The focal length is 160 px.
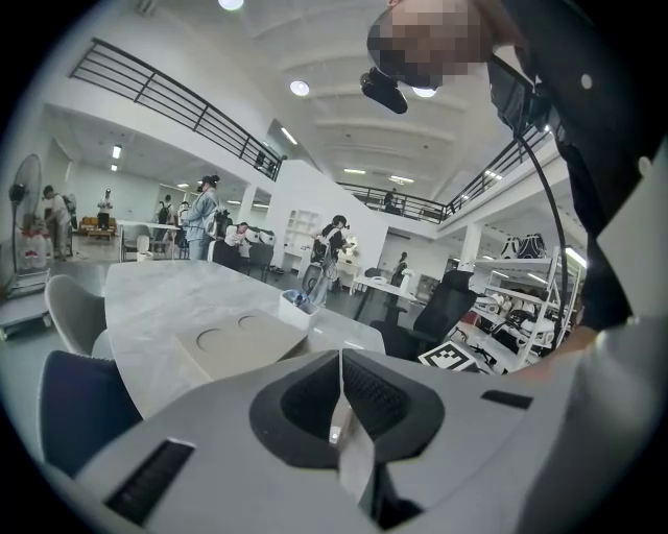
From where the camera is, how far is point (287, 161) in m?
4.431

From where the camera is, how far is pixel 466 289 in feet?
3.240

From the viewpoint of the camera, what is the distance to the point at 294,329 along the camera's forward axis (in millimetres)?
397

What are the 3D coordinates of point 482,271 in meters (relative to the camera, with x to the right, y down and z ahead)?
(5.685, 0.118, 4.819)

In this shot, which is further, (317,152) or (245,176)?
(317,152)

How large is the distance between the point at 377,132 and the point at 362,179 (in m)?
3.020

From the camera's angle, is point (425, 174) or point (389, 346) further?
point (425, 174)

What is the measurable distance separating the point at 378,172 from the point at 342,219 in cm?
637.9

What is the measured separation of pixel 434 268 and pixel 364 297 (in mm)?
4873

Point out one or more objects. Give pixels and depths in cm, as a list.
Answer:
- box [234, 339]: 28.2 cm

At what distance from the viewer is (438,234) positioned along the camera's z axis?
14.356 feet

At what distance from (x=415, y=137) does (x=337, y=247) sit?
531.0 centimetres

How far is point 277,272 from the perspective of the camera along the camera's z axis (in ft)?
12.664

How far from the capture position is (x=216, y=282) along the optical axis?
630 mm

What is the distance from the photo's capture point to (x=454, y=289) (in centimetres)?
113.1

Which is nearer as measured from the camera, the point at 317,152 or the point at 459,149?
the point at 459,149

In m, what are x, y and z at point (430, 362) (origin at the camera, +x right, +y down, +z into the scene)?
(0.141, 0.141, 0.195)

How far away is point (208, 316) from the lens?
37.8 centimetres
